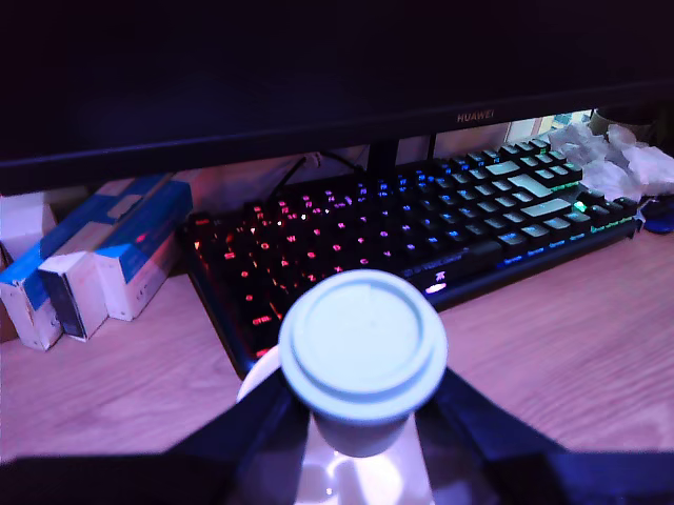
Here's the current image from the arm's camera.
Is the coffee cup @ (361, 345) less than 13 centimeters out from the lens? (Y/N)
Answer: Y
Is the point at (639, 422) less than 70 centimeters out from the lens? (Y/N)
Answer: Y
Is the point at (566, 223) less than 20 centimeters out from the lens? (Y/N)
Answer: N
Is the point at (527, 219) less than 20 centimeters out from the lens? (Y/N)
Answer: N
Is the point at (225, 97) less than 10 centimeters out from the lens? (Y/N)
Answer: N
